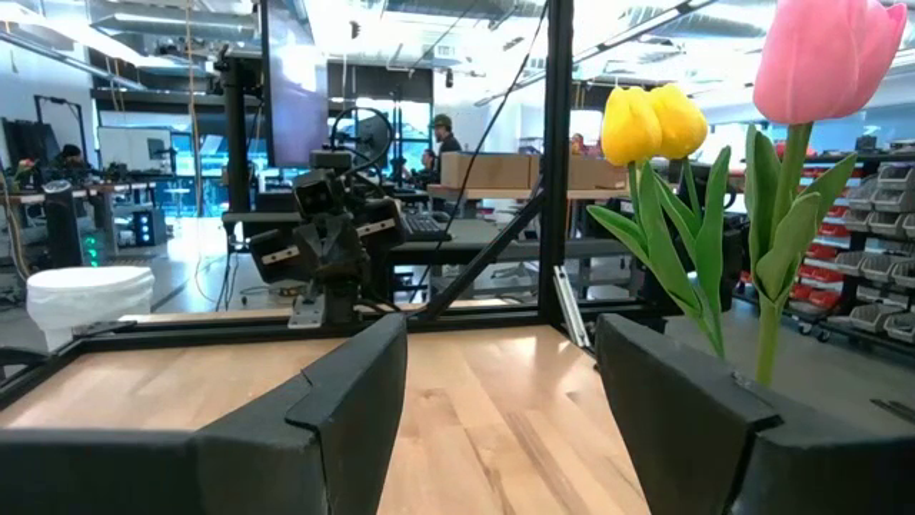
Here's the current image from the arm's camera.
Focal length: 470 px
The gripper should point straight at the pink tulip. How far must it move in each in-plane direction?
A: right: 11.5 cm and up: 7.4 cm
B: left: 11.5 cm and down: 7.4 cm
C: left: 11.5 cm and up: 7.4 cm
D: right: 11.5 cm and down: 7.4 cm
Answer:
A
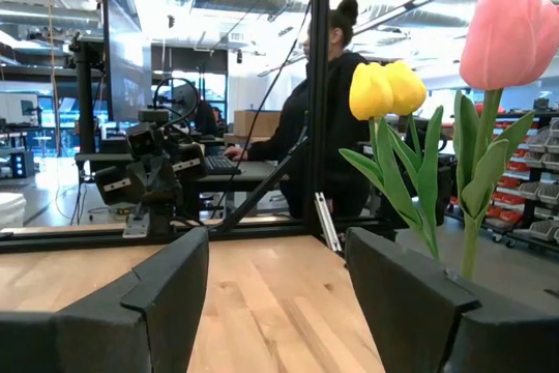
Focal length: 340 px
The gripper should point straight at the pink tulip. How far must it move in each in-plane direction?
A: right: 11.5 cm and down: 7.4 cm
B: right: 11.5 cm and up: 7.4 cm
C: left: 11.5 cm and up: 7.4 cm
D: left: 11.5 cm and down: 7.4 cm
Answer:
B
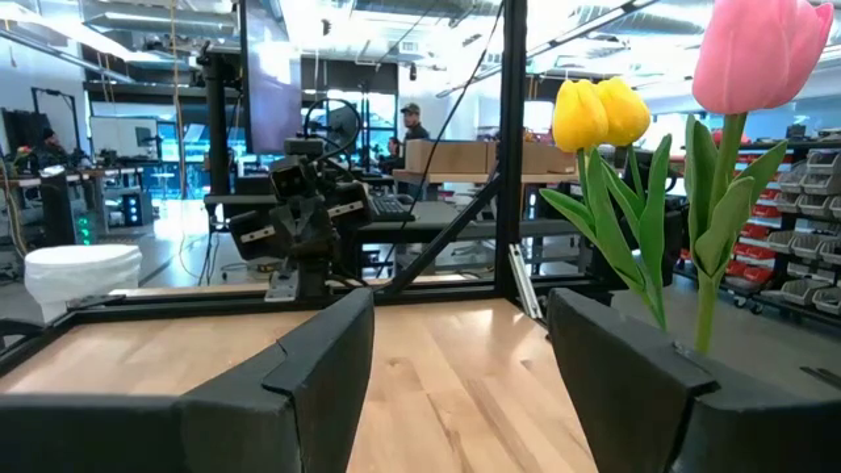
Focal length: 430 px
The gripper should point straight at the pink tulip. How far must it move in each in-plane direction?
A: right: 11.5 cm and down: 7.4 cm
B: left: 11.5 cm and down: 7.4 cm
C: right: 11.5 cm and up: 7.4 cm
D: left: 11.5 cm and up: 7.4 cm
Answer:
C
